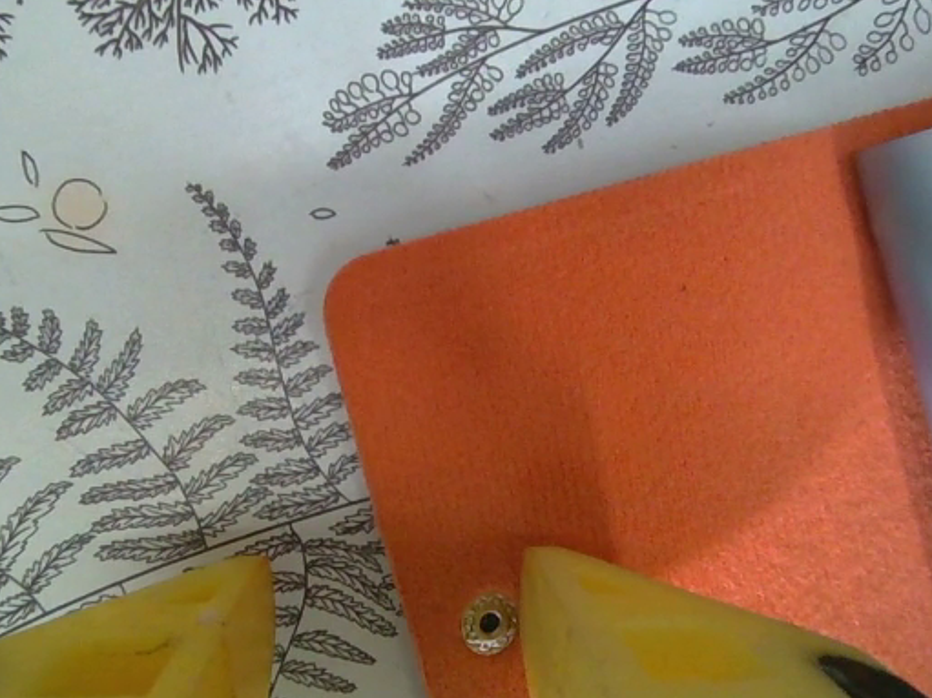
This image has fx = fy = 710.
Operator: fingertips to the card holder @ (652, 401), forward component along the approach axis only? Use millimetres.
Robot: Approximately 9 mm.
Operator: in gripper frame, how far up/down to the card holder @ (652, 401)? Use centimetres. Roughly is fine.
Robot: Shift 2 cm up.
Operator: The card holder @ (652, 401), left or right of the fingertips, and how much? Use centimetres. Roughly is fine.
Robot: From here, 3 cm to the right.
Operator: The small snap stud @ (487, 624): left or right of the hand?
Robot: Going by the photo, right.
